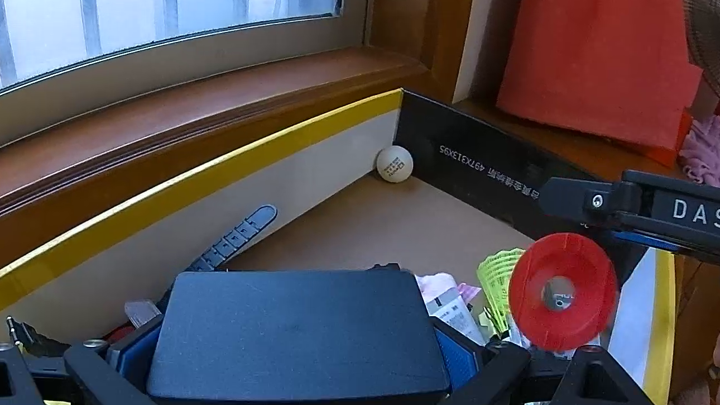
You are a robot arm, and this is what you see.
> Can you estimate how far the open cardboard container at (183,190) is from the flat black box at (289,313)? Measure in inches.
7.4 in
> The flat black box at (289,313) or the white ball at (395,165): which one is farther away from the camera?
the white ball
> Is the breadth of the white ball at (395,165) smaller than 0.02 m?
no
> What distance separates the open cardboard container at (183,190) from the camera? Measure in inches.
11.0 in
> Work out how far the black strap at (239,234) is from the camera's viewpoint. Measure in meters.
0.281 m
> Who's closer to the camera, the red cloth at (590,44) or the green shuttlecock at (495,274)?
the green shuttlecock
